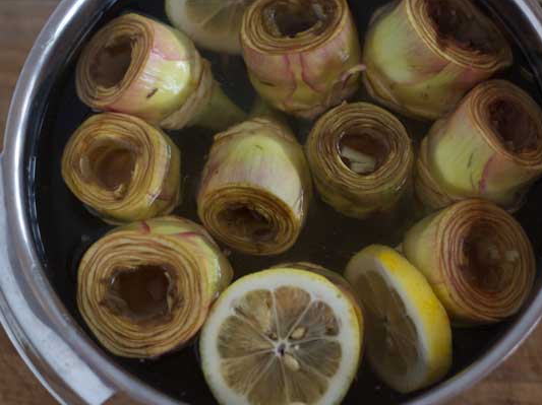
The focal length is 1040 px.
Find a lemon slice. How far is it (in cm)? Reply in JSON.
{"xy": [401, 320], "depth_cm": 38.1}
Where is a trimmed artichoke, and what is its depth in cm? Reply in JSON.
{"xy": [152, 76], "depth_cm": 39.5}
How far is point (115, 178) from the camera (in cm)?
39.9
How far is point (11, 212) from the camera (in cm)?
40.3
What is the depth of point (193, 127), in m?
0.418
